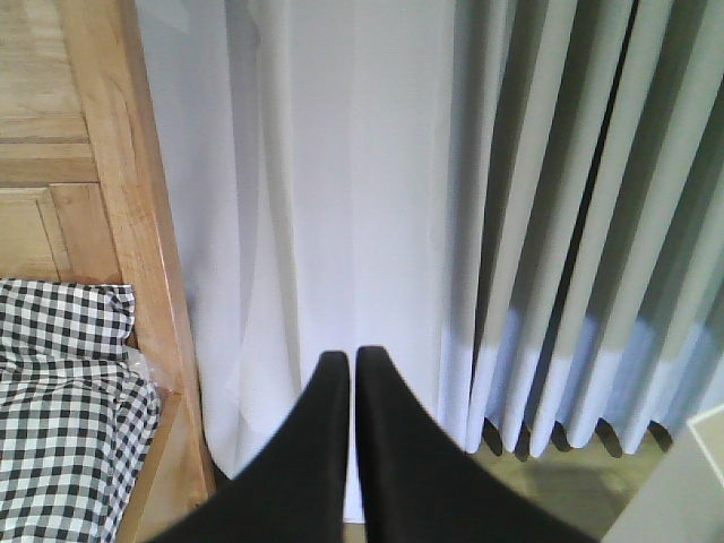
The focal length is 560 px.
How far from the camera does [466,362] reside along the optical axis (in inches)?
43.41

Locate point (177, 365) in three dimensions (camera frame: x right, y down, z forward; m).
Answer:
(-0.262, 0.177, 0.841)

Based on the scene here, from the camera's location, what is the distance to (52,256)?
759 millimetres

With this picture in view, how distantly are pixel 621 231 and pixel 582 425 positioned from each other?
460mm

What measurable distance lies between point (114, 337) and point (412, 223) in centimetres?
45.2

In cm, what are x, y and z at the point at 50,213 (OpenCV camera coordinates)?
(-39.1, -4.5, 72.9)

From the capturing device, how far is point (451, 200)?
0.921 metres

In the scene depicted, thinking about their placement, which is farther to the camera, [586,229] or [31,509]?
[586,229]

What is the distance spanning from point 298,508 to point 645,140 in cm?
103.8

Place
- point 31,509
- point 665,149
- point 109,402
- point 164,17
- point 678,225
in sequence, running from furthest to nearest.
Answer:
point 678,225 > point 665,149 > point 164,17 > point 109,402 > point 31,509

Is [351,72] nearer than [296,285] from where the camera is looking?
Yes

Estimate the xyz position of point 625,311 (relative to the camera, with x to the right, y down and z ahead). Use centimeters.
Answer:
(51.9, 12.1, 107.3)

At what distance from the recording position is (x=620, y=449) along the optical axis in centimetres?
129.2

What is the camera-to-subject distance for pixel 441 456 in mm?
78

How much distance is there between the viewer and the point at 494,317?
3.447 feet

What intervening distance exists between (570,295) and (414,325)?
31.9cm

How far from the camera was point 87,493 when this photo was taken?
581mm

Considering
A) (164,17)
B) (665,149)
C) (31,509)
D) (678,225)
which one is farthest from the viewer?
(678,225)

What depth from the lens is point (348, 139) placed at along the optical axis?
2.632 feet

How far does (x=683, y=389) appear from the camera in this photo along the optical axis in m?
1.225

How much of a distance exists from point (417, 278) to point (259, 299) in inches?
10.03

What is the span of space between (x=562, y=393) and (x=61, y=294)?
94.1cm
